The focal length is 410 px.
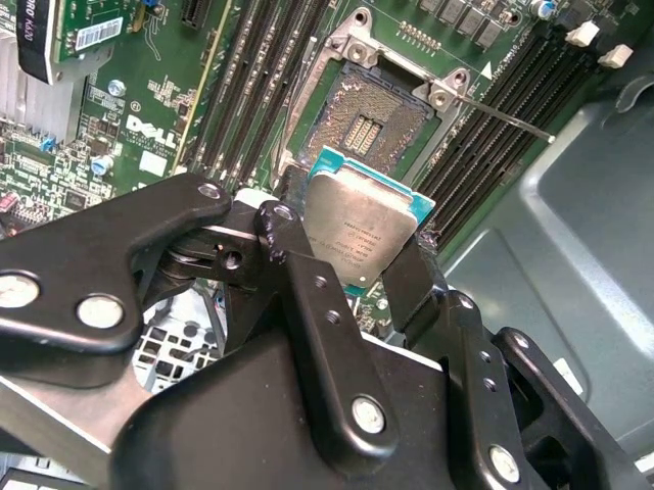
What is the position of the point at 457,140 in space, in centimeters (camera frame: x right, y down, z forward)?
(7.0, -5.4, 21.4)

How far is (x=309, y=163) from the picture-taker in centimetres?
21.8

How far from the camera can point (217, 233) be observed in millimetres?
100

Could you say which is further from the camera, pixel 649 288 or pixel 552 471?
pixel 649 288

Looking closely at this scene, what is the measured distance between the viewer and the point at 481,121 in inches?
8.16

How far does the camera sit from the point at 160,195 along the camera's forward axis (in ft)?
0.300

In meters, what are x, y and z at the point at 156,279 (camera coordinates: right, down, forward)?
(-0.041, 0.009, 0.097)

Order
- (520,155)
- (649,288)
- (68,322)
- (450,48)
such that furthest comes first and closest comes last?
(520,155) → (450,48) → (649,288) → (68,322)

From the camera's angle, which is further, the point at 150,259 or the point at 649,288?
the point at 649,288

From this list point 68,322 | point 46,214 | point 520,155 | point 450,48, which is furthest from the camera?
point 46,214

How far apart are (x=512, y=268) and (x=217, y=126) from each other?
0.169 m

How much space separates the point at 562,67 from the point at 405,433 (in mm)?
193

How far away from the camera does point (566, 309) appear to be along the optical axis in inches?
6.62

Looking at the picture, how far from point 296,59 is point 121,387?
6.73 inches

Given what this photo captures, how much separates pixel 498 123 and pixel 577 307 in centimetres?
10.0

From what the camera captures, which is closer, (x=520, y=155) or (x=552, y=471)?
(x=552, y=471)

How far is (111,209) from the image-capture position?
0.080 metres

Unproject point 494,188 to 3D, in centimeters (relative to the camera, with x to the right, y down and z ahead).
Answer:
(9.4, -3.1, 22.6)

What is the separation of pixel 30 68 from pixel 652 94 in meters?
0.244

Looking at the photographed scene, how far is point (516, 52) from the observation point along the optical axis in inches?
7.45

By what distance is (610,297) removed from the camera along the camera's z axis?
0.508ft

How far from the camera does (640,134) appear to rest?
0.569 feet
